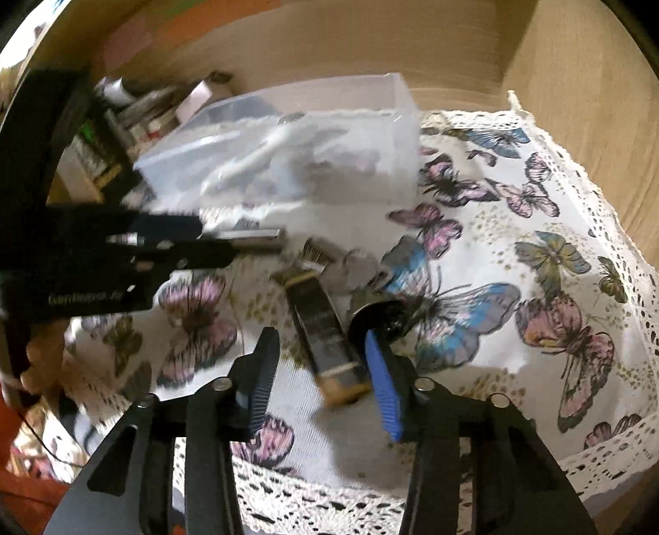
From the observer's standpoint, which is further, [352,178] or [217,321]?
[352,178]

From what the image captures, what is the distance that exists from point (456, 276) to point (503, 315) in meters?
0.039

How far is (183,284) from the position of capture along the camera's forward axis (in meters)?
0.174

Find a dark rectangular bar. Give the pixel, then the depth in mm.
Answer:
(323, 330), 125 mm

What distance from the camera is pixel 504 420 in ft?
0.173

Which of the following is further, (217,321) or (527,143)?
(527,143)

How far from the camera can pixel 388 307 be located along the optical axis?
118mm

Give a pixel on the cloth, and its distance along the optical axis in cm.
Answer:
(328,494), 7.9 cm

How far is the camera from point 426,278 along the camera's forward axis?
0.147m

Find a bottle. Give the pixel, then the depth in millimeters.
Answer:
(130, 116), 259 millimeters

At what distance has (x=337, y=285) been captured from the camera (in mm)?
153

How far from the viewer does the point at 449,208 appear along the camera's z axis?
181 millimetres

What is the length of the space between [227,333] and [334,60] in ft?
1.259

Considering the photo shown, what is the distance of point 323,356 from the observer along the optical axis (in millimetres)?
116

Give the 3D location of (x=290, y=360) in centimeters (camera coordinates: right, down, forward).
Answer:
(-2.0, 4.8, 12.8)

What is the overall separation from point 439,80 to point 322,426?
1.421ft

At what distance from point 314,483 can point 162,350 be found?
12.4 centimetres

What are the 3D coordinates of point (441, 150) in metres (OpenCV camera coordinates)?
(0.117, -0.122, 0.235)

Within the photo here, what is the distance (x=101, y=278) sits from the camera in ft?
0.214

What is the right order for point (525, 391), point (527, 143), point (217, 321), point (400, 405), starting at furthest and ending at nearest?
1. point (527, 143)
2. point (217, 321)
3. point (525, 391)
4. point (400, 405)
